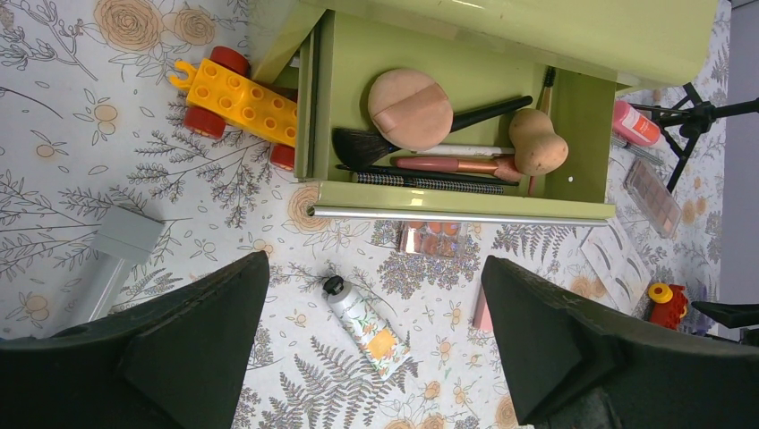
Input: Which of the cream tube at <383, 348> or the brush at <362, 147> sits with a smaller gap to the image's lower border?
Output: the cream tube
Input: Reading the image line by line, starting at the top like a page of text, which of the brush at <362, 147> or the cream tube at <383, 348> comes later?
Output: the cream tube
